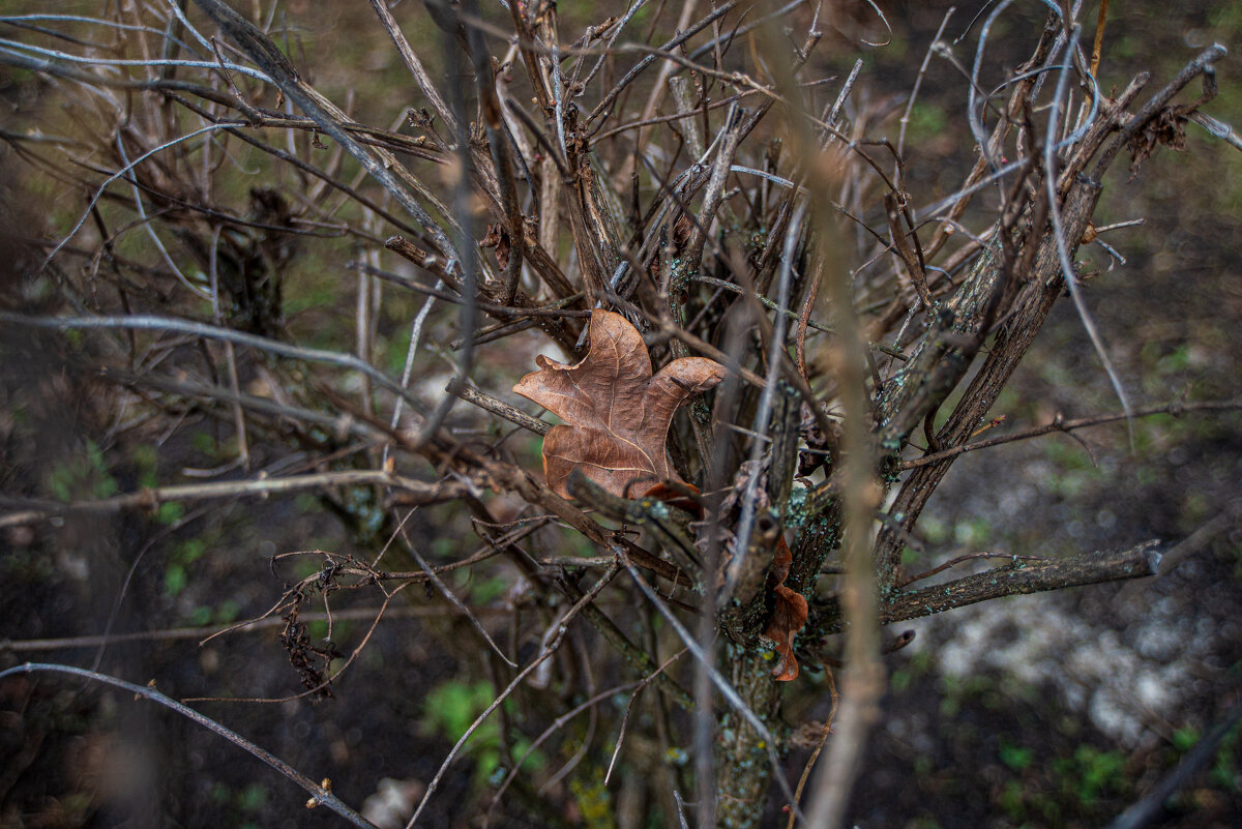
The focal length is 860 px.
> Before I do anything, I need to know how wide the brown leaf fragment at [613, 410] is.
0.07 meters
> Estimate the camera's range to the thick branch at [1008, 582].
0.33 meters
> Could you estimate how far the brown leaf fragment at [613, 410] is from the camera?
0.33 meters
